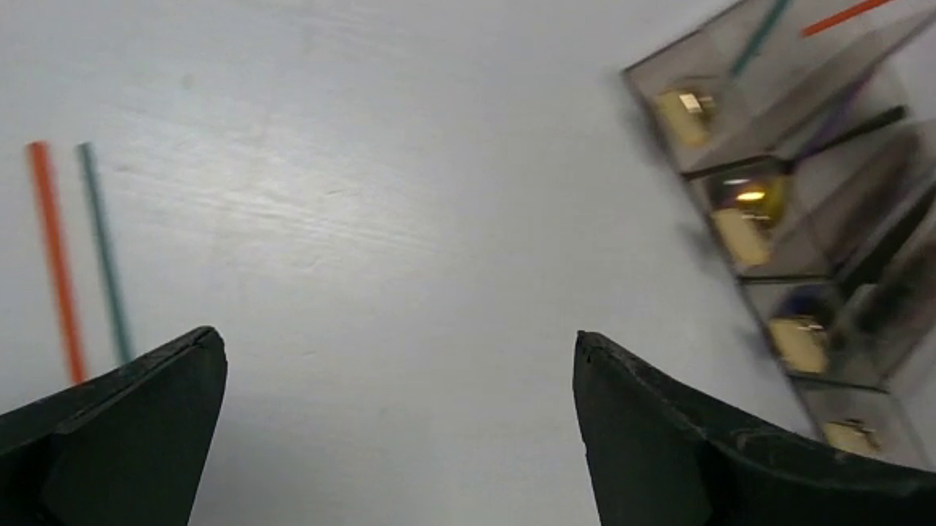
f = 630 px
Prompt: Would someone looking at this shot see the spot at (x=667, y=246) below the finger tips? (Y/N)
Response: N.

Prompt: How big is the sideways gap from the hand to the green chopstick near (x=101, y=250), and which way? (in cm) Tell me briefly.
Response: Maybe 14.0 centimetres left.

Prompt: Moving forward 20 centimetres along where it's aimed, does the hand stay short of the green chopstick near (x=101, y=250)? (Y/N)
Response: N

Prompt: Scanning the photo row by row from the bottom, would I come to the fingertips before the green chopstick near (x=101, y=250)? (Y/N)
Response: Y.

